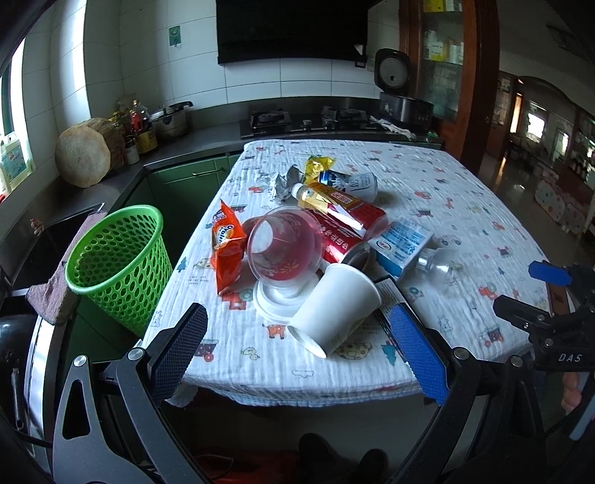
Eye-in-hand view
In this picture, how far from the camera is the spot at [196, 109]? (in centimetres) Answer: 111.9 cm.
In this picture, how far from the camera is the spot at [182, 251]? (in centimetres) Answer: 110.3 cm.
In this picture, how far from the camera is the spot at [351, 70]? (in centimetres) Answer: 117.1 cm.
